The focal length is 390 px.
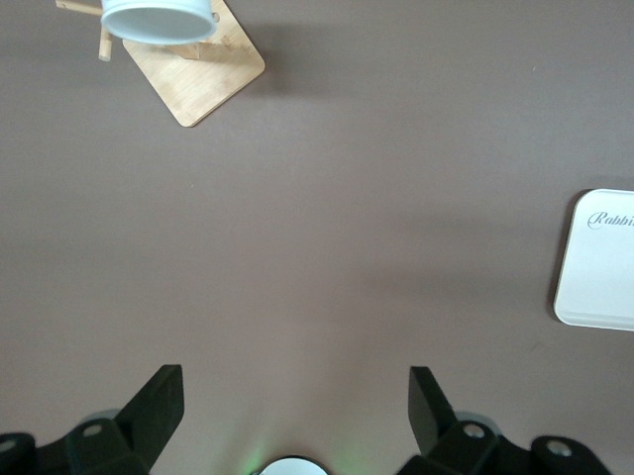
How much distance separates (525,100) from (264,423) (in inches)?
27.17

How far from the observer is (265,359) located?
0.672m

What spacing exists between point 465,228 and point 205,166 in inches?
16.67

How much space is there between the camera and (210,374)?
0.683 metres

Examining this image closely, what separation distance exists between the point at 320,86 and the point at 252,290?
1.127 ft

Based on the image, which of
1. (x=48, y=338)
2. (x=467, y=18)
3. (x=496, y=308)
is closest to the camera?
(x=467, y=18)

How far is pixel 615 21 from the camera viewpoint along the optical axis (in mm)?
537

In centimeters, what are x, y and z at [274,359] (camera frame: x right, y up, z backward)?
(-7.9, -20.7, -67.1)

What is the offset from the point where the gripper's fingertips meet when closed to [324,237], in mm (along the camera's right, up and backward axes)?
(17, 70, -458)

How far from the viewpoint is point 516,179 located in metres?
0.588

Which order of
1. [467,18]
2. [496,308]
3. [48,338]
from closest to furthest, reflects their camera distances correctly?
[467,18]
[496,308]
[48,338]

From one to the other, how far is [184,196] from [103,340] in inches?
12.13

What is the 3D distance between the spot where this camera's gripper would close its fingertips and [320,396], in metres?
0.558

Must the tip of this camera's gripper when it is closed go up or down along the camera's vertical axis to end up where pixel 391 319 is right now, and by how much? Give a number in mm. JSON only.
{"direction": "down", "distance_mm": 68}

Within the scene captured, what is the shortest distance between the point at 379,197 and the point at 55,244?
1.811 feet

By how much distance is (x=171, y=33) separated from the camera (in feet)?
1.159

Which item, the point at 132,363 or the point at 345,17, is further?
the point at 132,363

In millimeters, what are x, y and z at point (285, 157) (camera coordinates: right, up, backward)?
(-54, 131, -601)

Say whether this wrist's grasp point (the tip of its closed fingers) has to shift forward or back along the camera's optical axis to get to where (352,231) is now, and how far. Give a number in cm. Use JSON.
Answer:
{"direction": "forward", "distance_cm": 45.4}

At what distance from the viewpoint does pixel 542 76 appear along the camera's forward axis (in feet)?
1.826

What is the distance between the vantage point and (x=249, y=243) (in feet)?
2.071

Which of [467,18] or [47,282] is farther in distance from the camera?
[47,282]

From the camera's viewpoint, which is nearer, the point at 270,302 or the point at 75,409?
the point at 270,302

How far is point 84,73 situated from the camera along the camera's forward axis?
1.940 feet

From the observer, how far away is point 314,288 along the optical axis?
0.641m

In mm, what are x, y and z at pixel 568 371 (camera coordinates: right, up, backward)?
(421, -221, -646)

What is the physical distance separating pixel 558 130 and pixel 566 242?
17.5cm
